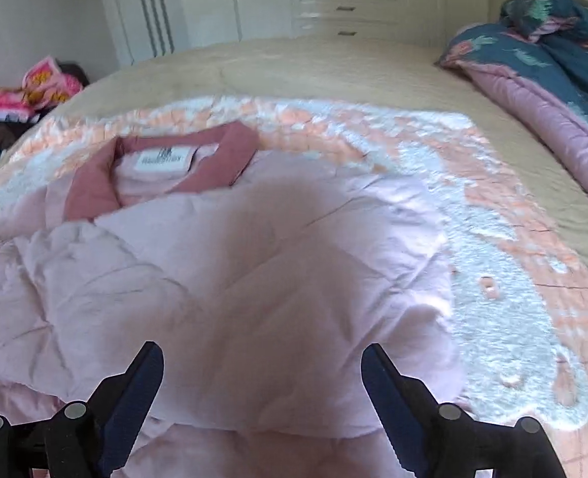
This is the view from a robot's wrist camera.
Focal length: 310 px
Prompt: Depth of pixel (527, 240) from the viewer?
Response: Close to 268 mm.

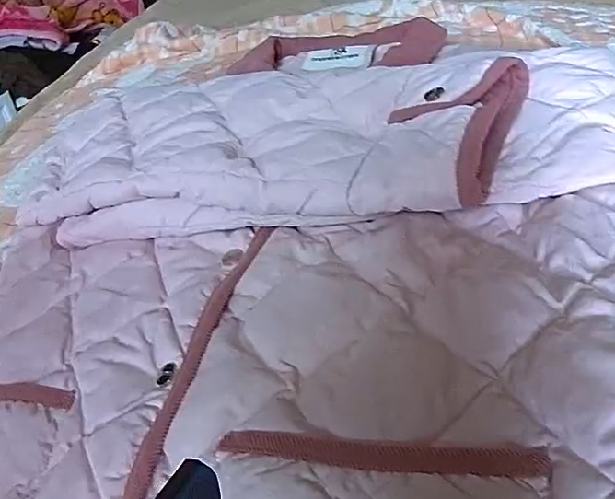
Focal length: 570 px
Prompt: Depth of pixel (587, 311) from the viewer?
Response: Close to 233 mm.

